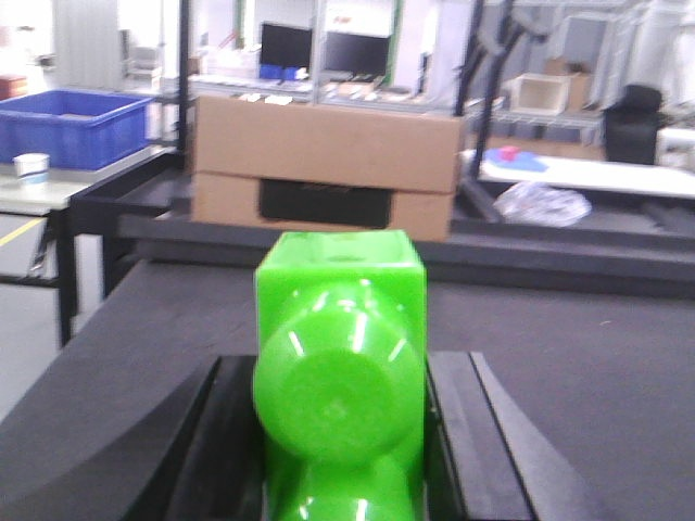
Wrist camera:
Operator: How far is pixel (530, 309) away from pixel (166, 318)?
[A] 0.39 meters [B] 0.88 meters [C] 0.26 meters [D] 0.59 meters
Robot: [D]
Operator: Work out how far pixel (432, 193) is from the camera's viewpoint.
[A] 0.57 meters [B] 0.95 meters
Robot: [B]
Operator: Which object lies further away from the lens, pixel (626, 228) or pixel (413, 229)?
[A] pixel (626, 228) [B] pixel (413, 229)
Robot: [A]
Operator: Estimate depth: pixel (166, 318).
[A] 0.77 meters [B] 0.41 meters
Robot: [A]
